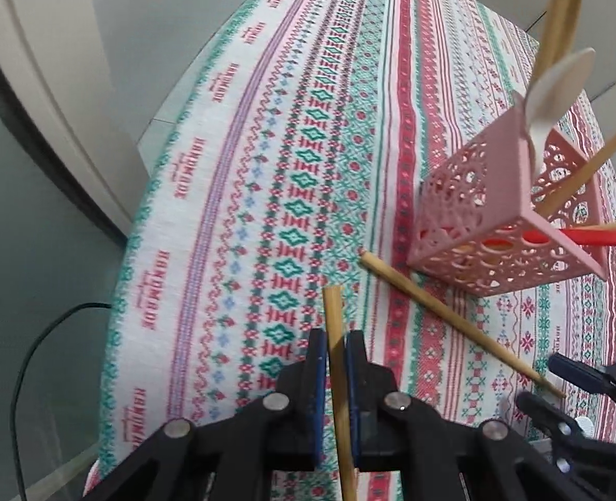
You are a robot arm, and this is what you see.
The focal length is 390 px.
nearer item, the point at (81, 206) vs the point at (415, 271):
the point at (415, 271)
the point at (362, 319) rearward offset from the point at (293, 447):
4 inches
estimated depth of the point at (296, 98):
8 inches
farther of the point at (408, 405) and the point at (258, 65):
the point at (258, 65)
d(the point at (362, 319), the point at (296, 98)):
6 inches
